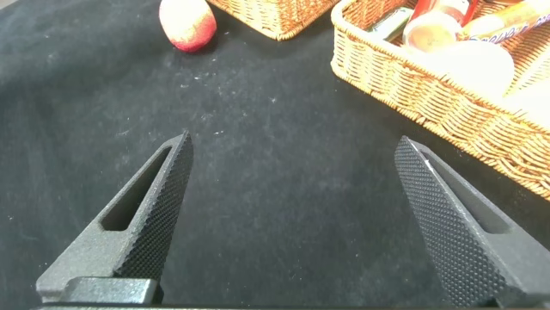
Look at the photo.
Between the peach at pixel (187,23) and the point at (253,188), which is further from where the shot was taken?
It would be the peach at pixel (187,23).
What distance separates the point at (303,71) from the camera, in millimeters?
341 millimeters, roughly.
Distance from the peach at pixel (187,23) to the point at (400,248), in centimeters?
roughly 34.7 centimeters
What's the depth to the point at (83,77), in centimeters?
It's about 41.0 centimeters away.
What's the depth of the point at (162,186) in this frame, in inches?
Roughly 3.7 inches.
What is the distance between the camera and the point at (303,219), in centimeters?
Close to 25.0 centimeters.
